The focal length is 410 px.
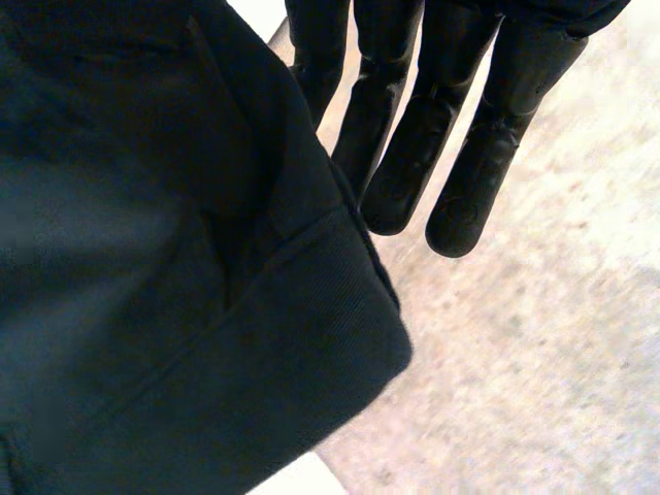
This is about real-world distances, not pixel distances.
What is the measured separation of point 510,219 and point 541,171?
8.7cm

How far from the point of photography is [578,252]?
1.942ft

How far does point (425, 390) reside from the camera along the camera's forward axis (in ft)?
2.151

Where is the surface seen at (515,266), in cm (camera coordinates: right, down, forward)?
(29.3, 3.5, 62.9)

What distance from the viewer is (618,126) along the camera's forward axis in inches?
23.36

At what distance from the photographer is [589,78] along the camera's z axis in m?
0.623

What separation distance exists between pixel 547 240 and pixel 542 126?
184 mm

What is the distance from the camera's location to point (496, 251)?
645 millimetres

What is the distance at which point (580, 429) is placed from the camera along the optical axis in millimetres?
553

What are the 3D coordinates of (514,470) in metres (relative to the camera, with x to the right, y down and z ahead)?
(0.271, 0.327, 0.580)

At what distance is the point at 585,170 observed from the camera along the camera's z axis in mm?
604

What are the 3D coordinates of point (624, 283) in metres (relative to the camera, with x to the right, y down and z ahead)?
(0.414, 0.054, 0.559)

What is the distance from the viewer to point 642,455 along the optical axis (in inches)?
20.42

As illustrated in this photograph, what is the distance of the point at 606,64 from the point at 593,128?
0.340ft

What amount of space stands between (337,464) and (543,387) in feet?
1.187

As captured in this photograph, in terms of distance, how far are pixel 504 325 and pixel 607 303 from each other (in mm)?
140

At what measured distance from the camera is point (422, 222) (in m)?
0.710

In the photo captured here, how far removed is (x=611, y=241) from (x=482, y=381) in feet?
0.902
